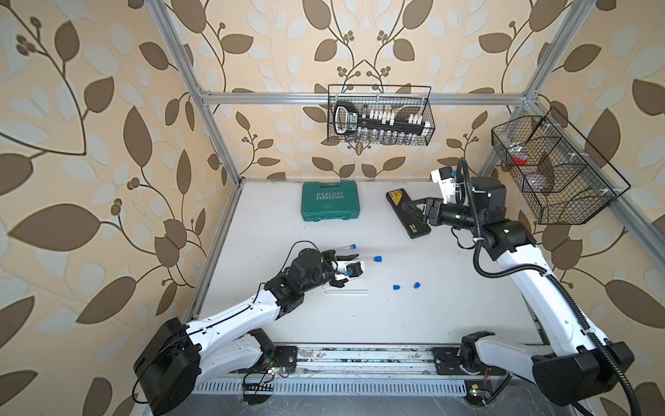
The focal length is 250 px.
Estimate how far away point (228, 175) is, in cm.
120.4
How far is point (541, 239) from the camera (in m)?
0.89
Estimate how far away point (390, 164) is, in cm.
119.7
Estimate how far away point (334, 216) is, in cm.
105.4
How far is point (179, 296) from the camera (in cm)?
83.6
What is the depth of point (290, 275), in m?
0.62
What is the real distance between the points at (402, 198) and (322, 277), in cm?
60.3
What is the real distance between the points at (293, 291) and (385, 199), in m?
0.67
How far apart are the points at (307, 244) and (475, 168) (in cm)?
95.6
